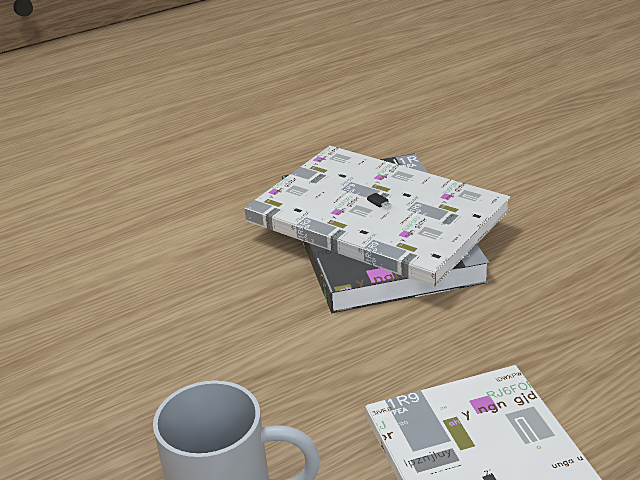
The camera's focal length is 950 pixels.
> distance camera the point at (546, 198)
(in cm) Just the number.
98.1
> What is the distance between the camera and the book at (370, 232) in cm? Just the number.
87.8
> In this picture, how far from the camera is the point at (472, 430) in cm? Just the number.
69.7
